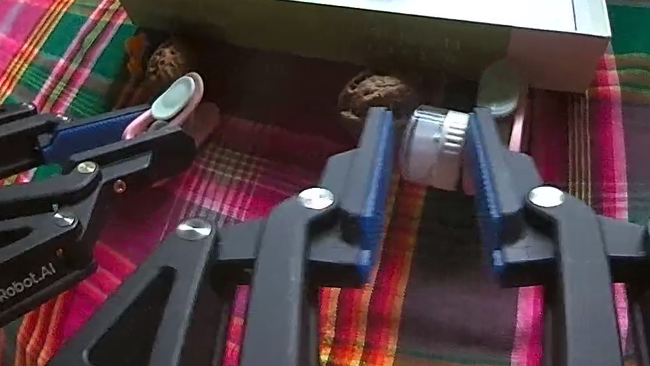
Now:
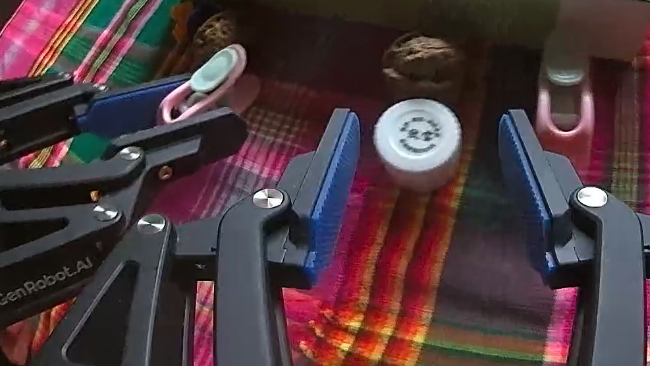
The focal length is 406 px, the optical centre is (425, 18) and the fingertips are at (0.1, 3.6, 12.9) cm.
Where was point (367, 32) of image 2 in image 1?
[320, 68]
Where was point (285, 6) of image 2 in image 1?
[237, 40]
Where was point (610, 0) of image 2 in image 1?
[562, 36]
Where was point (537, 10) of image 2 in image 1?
[488, 47]
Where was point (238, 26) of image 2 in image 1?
[189, 55]
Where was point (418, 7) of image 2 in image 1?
[370, 43]
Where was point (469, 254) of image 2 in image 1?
[429, 289]
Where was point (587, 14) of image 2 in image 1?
[539, 50]
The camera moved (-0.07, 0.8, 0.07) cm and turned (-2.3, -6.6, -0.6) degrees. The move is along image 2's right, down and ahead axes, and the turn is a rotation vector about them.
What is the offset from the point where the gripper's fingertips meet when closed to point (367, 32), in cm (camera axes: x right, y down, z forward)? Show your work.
Match in image 1: (320, 68)
Lens distortion: small
Corrected for the turn = (320, 68) rotated by (2.3, 6.6, 0.6) degrees = (369, 50)
Disparity in y = 50 - 32 = 18 px
Pixels from centre = 50 - 18 = 32 px
Depth = (focal length * move down - pixels from centre * move ahead) / disparity = (406 * 0.8 - 32 * 0.07) / 18 = (324.8 - 2.24) / 18 = 322.56 / 18 = 17.9 cm
Right of the camera = (x - centre x) * depth / focal length = (367 - 425) * 17.9 / 406 = -2.6 cm
Down from the camera = (y - centre y) * depth / focal length = (32 - 18) * 17.9 / 406 = 0.6 cm
From the fingertips = (right, down, depth) - fingertips = (-2.6, 0.6, 17.9) - (0.1, 3.6, 12.9) = (-2.7, -3.0, 5.0) cm
If I closed now, would that point be between the fingertips? no
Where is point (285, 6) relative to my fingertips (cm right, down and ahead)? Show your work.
Match in image 1: (237, 40)
Lens distortion: too large to triangulate
Depth ~ 18.5 cm
Right of the camera ~ -6.7 cm
Down from the camera ~ -0.5 cm
From the fingertips = (right, down, depth) - fingertips = (-6.7, -0.5, 18.5) - (0.1, 3.6, 12.9) = (-6.8, -4.1, 5.6) cm
If I closed now, would that point be between the fingertips? no
